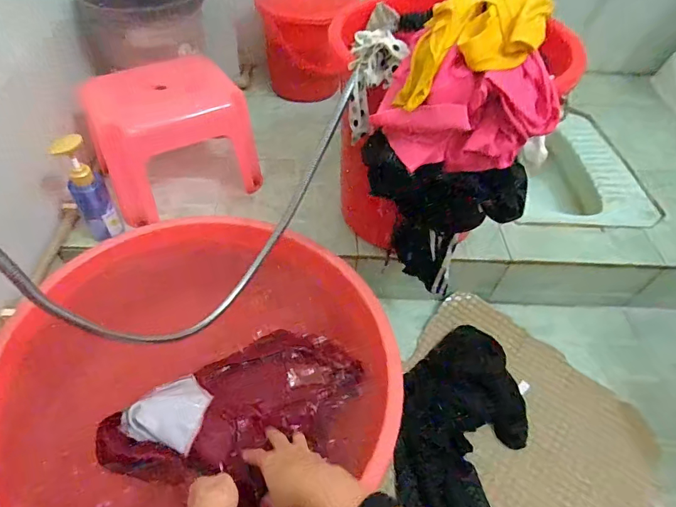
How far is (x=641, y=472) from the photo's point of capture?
694 millimetres

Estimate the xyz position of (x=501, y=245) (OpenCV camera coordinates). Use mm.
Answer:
(313, -13, 863)

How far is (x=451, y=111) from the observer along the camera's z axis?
1.588ft

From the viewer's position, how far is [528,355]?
0.835m

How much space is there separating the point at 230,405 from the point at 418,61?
0.491 m

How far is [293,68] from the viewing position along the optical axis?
108.7 centimetres

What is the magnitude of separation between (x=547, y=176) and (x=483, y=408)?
2.202 feet

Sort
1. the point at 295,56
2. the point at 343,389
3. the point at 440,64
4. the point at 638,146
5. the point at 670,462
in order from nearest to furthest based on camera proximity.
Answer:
the point at 440,64, the point at 343,389, the point at 670,462, the point at 295,56, the point at 638,146

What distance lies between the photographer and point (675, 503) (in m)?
0.675

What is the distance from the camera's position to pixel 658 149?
1.261 meters

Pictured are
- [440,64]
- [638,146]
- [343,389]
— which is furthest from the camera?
[638,146]

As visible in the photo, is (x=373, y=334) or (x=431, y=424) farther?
(x=431, y=424)

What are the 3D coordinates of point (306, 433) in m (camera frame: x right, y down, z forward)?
(-0.045, 0.252, 0.569)

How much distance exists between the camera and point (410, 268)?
30.50 inches

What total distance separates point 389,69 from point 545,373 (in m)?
0.607

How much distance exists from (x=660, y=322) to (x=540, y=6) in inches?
29.48

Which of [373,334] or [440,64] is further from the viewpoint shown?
[373,334]

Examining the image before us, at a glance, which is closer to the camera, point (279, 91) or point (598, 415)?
point (598, 415)

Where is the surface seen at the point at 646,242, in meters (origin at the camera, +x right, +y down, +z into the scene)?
(0.599, -0.017, 0.897)

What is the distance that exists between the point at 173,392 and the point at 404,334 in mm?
468

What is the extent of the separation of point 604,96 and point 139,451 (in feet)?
4.812

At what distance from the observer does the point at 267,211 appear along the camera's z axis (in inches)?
34.20

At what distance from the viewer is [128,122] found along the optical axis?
746mm
